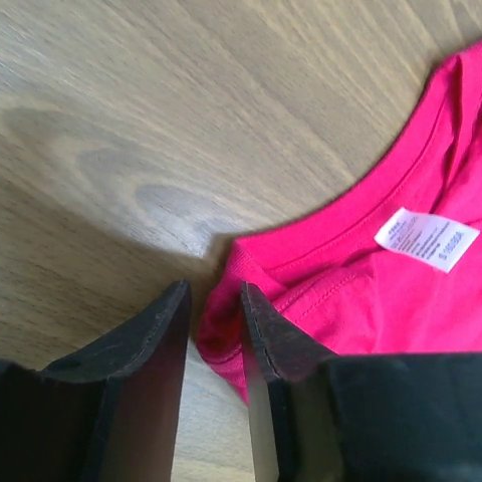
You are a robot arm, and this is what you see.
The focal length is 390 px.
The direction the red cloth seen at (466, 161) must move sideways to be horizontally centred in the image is left.
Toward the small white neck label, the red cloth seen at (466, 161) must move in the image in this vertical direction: down.
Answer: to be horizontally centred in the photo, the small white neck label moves left.
